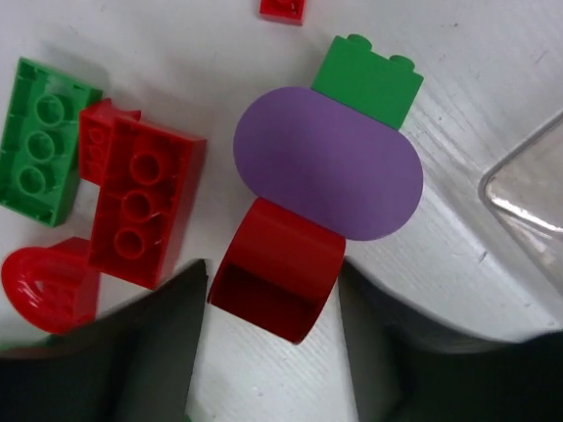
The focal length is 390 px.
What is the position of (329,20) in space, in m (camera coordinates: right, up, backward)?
(0.019, 0.074, -0.149)

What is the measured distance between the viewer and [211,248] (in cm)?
17.5

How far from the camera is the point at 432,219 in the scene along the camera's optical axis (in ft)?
0.529

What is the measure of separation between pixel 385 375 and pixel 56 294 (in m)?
0.153

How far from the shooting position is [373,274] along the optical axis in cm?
16.9

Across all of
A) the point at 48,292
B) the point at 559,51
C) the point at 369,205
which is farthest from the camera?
the point at 48,292

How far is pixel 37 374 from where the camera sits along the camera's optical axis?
0.160ft

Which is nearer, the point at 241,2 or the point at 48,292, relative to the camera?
the point at 241,2

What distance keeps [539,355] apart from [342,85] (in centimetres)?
10.1

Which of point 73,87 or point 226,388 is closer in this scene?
point 73,87

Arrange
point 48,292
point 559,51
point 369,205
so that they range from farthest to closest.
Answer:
point 48,292, point 559,51, point 369,205

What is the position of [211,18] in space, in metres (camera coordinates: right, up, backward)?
(-0.028, 0.076, -0.154)

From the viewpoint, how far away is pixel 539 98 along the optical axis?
14.6cm

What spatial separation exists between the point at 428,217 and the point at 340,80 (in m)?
0.073

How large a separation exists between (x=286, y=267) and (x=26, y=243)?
0.471 feet

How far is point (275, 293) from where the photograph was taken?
126mm

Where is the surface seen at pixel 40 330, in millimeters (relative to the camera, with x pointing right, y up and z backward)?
(-122, -61, -195)

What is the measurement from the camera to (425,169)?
0.157 m

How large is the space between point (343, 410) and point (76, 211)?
0.158m

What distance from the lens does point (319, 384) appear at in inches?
7.26

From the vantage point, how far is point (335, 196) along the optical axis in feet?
0.400

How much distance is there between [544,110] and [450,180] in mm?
43

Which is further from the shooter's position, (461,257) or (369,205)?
(461,257)
